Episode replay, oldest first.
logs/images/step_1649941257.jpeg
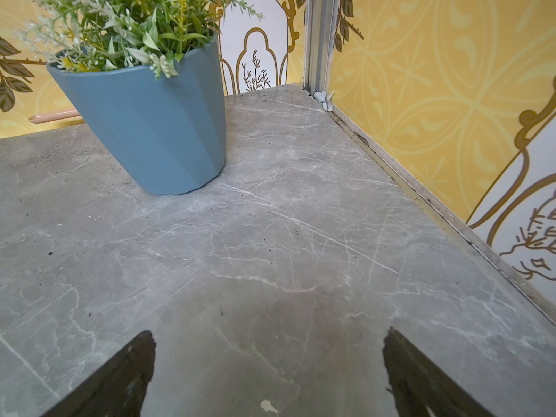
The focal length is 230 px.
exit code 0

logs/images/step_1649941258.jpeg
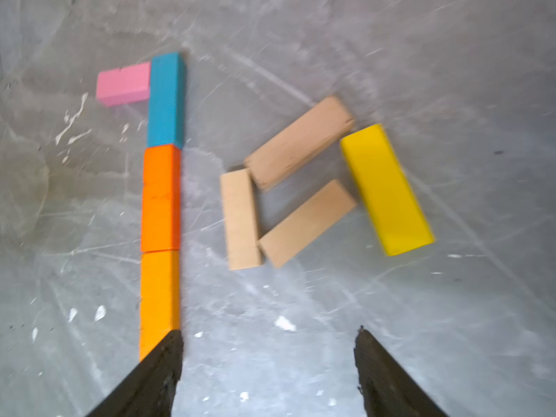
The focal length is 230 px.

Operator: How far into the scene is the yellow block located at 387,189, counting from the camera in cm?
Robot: 17.8
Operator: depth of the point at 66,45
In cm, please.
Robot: 27.0
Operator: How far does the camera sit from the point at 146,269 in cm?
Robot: 19.1
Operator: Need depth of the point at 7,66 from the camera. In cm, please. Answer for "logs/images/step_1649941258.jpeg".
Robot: 27.5
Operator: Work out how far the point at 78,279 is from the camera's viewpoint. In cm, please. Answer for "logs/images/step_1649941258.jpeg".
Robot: 21.2
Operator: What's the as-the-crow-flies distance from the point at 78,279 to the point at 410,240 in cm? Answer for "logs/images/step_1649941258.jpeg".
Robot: 28.9
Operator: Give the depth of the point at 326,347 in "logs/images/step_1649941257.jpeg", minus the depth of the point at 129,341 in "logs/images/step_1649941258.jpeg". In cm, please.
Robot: -3.5
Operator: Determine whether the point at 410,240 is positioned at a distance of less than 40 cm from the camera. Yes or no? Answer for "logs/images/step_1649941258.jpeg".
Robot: yes
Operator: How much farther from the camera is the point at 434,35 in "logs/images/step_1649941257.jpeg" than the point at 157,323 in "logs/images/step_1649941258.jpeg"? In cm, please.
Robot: 9.2
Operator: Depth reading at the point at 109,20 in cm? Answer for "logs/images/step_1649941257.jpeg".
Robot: 15.9
